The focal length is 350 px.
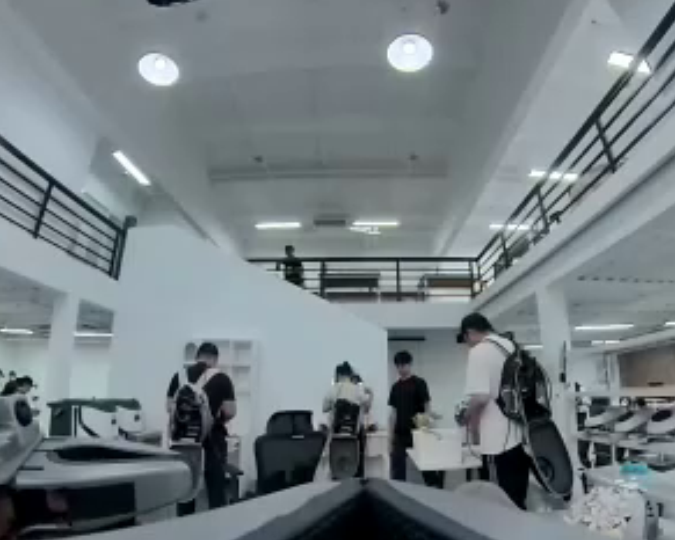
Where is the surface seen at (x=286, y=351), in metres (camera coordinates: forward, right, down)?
(4.276, -0.647, 1.006)

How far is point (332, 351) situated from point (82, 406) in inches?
114.77

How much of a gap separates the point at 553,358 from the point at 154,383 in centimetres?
484.3

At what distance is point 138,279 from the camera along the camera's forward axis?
4773 mm

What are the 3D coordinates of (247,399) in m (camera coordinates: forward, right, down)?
(4.030, -1.122, 1.558)

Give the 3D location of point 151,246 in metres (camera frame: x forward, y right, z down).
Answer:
(4.911, -2.722, -0.376)

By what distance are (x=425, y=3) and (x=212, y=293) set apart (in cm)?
457.6

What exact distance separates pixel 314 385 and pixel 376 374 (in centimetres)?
79.7

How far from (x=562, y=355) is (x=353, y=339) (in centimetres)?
248.7

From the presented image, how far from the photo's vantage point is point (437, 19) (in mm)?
3939

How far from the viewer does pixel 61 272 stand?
12.270 feet

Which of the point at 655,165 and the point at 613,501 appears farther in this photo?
the point at 655,165

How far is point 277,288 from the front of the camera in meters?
4.58

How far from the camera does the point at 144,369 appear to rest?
427.4cm

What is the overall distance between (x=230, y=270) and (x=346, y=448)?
278.9 cm

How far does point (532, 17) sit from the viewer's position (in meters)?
3.22

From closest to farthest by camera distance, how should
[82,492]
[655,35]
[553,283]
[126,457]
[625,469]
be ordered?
[82,492] → [126,457] → [655,35] → [625,469] → [553,283]

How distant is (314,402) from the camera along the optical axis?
405.9cm

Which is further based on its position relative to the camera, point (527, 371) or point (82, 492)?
point (527, 371)

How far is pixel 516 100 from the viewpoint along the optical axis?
4061 millimetres

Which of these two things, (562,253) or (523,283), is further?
(523,283)

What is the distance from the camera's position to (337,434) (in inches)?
123.15

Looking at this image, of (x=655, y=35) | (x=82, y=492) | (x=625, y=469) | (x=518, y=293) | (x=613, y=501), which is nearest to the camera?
(x=82, y=492)
